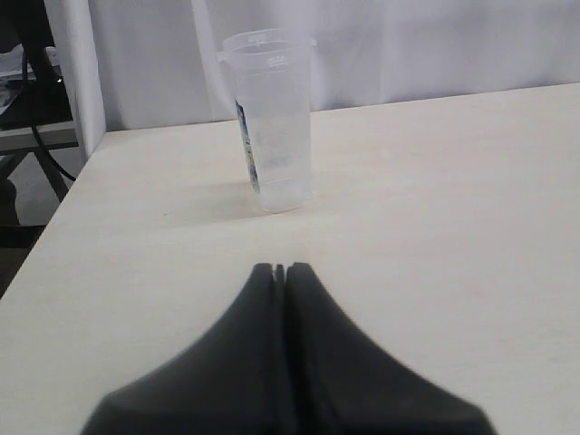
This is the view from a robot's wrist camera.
### Can you tell how far point (173, 269) is from the camera?
Somewhere near 40.3 cm.

### Can you tell how far point (231, 271) is from the camera?
Somewhere near 39.4 cm.

### Can you tell how far point (467, 339) is from the camera?
Somewhere near 31.6 cm.

### Can you tell how far point (208, 178) is from the camera?
Somewhere near 53.7 cm.

### Can you tell how far point (111, 55) is from the camera?
Somewhere near 61.0 cm.

